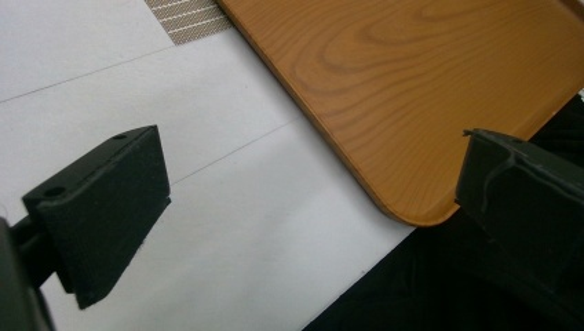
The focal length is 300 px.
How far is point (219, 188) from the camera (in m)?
0.178
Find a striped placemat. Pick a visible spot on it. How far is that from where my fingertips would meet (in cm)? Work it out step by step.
Where the fingertips would meet: pixel (305, 152), depth ≈ 10.8 cm
Striped placemat: pixel (192, 18), depth ≈ 22.6 cm
Ahead = object depth - fingertip depth = 22.6 - 10.8 = 11.8 cm
Right of the fingertips ≈ -8.1 cm
Down from the fingertips ≈ -10.7 cm
Distance = sqrt(ahead^2 + right^2 + down^2) = sqrt(11.8^2 + (-8.1)^2 + (-10.7)^2) = 17.9 cm
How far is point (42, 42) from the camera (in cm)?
18.8
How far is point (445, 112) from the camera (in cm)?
24.1
